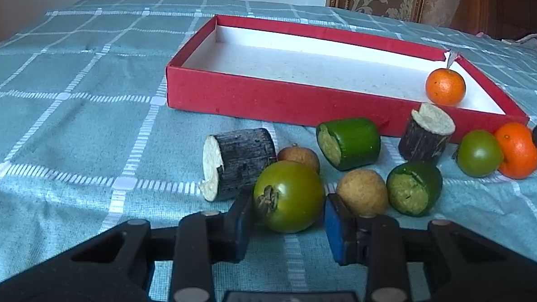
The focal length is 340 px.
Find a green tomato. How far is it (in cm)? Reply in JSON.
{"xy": [289, 203], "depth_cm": 13.9}
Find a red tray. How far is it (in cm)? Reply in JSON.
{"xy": [301, 103], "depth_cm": 24.0}
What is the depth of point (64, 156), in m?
0.178
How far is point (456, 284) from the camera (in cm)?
5.9
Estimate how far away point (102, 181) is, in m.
0.168
